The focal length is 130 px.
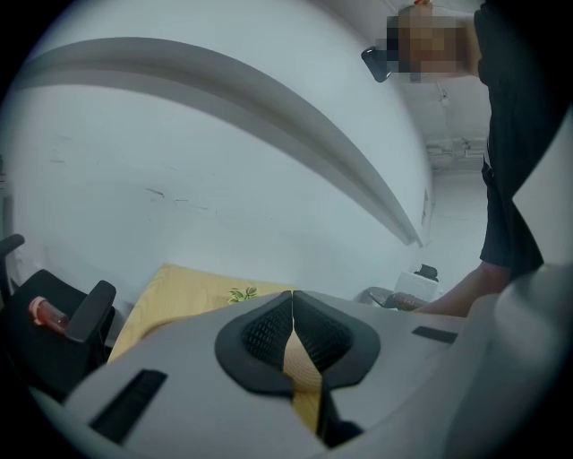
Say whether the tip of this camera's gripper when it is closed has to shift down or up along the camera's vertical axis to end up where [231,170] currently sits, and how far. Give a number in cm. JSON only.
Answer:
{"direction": "up", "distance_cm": 26.8}

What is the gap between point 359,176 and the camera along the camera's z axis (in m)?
0.827

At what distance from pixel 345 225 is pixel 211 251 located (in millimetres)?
779

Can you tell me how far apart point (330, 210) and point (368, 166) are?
338 millimetres

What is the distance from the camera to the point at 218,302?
0.349 m

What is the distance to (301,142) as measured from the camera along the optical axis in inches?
23.45

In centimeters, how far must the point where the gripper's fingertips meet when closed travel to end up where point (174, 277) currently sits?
46.4

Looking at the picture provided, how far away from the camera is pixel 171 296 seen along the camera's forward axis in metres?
0.271

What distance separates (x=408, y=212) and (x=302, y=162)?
50.70 inches

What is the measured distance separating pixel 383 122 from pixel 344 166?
0.479 m

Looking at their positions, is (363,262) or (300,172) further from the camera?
(363,262)

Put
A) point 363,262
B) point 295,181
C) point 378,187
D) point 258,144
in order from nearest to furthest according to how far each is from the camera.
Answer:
1. point 258,144
2. point 295,181
3. point 378,187
4. point 363,262

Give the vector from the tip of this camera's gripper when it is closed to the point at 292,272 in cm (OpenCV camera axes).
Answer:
(0.8, 18.1, 58.1)

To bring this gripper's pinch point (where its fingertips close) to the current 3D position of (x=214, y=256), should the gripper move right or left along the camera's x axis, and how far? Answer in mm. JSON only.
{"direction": "left", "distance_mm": 301}

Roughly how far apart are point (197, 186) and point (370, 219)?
117.9 centimetres

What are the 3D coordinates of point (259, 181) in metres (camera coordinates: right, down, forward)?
(-0.123, -0.188, 0.529)

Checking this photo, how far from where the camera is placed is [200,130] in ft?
1.243

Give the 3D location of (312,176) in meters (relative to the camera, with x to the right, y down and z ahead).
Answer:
(0.121, -0.264, 0.662)

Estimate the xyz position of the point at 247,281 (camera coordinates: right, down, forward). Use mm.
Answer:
(-181, 236, 549)

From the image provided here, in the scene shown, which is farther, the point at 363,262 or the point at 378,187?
the point at 363,262

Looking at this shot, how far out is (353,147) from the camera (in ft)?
1.871

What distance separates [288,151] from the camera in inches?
22.52

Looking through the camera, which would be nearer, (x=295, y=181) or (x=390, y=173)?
(x=295, y=181)

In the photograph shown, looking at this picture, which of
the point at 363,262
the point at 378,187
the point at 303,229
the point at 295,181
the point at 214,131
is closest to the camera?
the point at 214,131

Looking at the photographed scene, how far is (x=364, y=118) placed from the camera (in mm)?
570

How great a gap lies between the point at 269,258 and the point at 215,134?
0.560 metres

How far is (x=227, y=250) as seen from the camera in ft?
1.668
